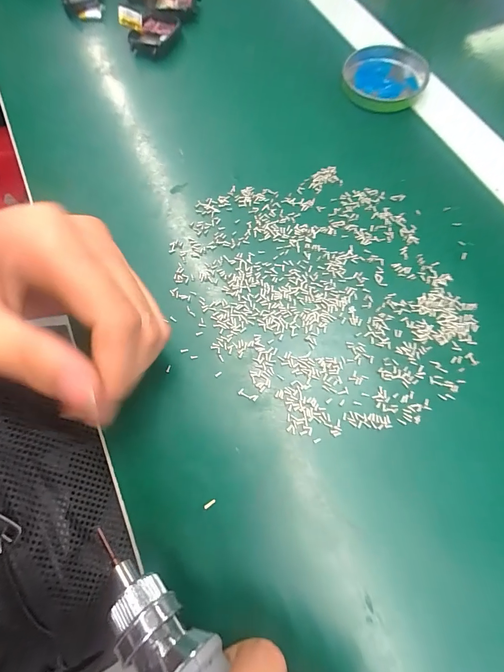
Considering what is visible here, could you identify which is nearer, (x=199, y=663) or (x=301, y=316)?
(x=199, y=663)

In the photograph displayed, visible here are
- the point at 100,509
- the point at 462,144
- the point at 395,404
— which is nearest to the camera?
the point at 395,404

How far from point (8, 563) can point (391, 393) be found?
0.257 metres

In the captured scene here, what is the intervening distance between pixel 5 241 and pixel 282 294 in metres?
0.138

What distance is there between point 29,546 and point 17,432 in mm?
74

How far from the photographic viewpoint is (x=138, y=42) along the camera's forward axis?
0.270 metres

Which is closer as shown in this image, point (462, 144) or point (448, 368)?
point (448, 368)

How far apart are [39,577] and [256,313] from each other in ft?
0.725

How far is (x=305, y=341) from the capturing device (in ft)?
0.630

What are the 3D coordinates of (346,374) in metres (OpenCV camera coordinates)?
(0.054, 0.022, 0.185)

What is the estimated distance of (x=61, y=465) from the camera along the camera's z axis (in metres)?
0.229

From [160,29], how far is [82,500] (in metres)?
0.382

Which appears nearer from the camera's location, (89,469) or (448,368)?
(448,368)

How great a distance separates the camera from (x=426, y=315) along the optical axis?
0.643ft

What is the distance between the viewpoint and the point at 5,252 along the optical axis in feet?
0.364

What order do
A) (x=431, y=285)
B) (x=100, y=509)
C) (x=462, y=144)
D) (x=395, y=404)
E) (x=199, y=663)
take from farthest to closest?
1. (x=462, y=144)
2. (x=100, y=509)
3. (x=431, y=285)
4. (x=395, y=404)
5. (x=199, y=663)

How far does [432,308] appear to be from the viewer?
0.645ft

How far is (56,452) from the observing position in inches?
9.05

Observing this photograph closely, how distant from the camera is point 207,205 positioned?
225 millimetres

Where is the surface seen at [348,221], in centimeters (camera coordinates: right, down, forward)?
(6.5, -7.7, 21.9)

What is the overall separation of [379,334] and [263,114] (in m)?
0.331

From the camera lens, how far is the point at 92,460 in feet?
0.778

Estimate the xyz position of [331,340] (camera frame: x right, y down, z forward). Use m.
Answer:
(0.047, 0.003, 0.191)
